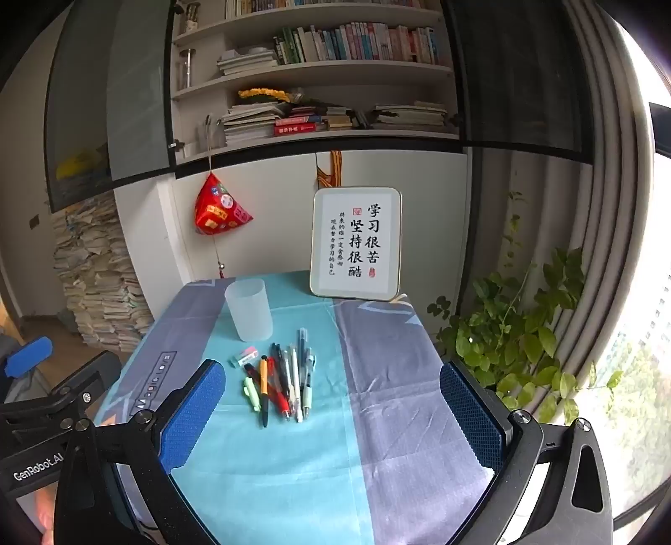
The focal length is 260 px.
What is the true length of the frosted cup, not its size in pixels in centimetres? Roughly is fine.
11 centimeters

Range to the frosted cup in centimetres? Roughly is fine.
41 centimeters

